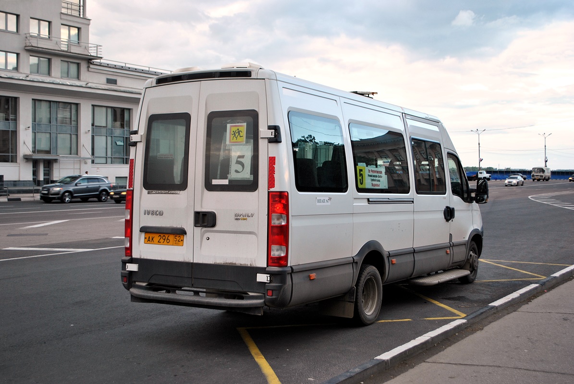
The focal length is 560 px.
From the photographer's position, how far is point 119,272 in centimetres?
978

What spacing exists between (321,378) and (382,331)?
1.75m

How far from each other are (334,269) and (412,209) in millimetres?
2015

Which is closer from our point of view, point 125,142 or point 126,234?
point 126,234

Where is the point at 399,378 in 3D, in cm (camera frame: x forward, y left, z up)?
(475, -96, -159)

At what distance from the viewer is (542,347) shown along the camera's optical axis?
5.66 m

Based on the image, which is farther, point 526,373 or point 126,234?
point 126,234

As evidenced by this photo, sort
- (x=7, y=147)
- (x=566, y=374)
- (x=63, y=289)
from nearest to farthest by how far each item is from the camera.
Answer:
(x=566, y=374)
(x=63, y=289)
(x=7, y=147)

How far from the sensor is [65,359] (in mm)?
5188

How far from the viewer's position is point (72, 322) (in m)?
6.50

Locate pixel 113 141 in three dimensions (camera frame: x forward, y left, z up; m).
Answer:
(55.12, 17.22, 5.02)

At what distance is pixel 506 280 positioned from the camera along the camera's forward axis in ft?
31.3

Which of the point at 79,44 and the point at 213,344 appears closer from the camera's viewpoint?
the point at 213,344

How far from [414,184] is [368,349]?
2.70 meters

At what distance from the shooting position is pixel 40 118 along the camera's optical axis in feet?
164

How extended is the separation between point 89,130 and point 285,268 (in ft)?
170

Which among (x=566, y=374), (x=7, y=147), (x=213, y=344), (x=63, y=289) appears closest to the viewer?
(x=566, y=374)

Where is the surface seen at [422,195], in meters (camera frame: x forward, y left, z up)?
(7.66, -1.87, -0.05)

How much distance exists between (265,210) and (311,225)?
0.53m

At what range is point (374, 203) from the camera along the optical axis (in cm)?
655

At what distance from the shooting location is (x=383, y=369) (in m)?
4.88

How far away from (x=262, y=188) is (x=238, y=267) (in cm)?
79

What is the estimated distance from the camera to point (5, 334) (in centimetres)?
599
